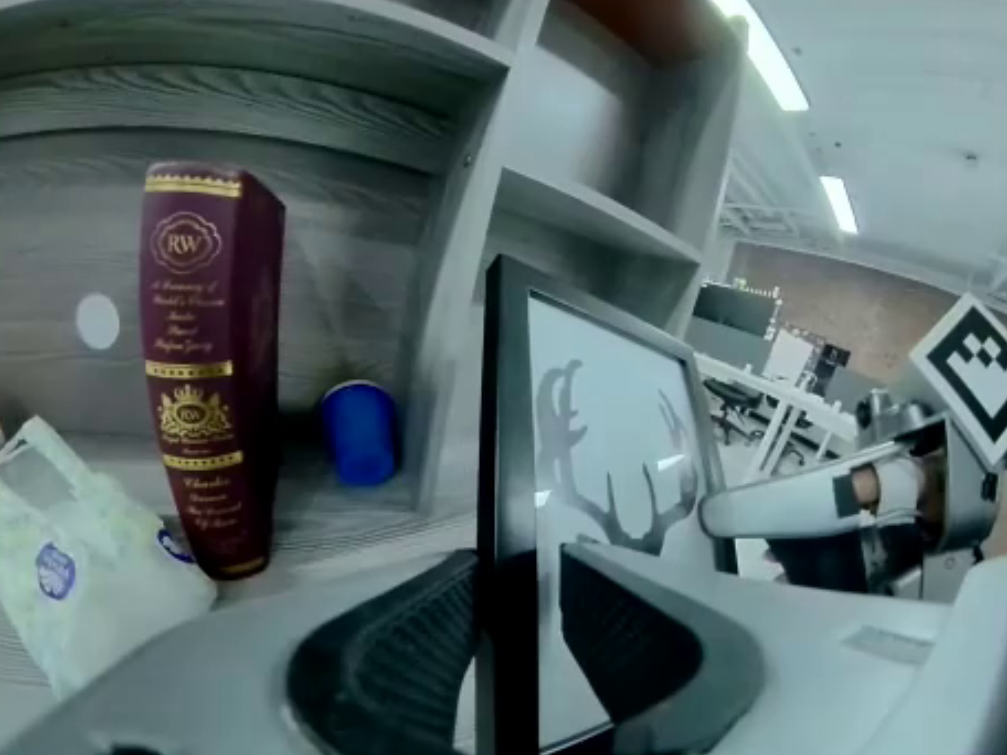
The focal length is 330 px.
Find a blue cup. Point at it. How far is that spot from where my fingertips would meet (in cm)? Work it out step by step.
Where the fingertips would meet: at (532, 542), depth: about 11.0 cm
Blue cup: at (358, 413), depth: about 28.2 cm
Forward = object depth - fingertip depth = 28.2 - 11.0 = 17.2 cm
Right of the fingertips: about -14.2 cm
Down from the fingertips: about -3.1 cm
Total distance = sqrt(forward^2 + right^2 + down^2) = sqrt(17.2^2 + (-14.2)^2 + (-3.1)^2) = 22.5 cm
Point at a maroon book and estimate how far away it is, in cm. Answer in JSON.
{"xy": [237, 307], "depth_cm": 12.9}
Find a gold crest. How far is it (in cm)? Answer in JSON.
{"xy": [197, 409], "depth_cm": 12.0}
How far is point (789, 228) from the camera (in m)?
3.21
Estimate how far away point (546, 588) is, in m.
0.11
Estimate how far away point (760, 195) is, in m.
2.77
